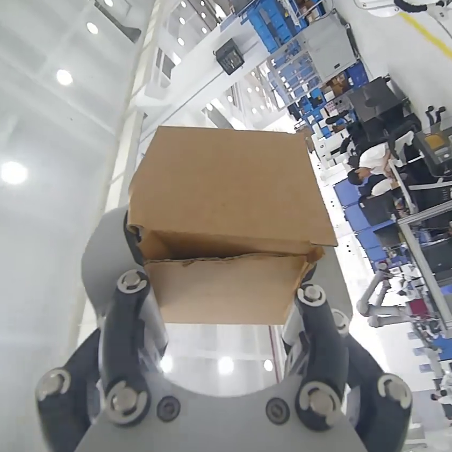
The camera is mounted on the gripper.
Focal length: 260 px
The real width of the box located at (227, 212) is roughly 0.078 m.
